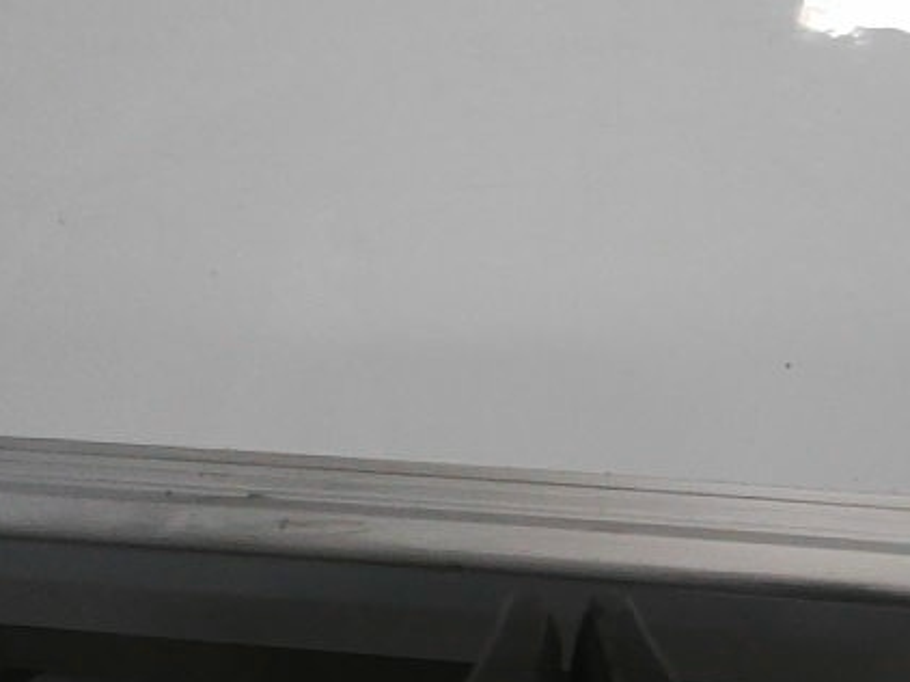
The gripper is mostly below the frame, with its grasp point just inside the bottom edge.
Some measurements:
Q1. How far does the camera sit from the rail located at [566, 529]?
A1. 196 millimeters.

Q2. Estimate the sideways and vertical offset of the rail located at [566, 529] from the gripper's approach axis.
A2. Right by 1 millimeter / down by 25 millimeters.

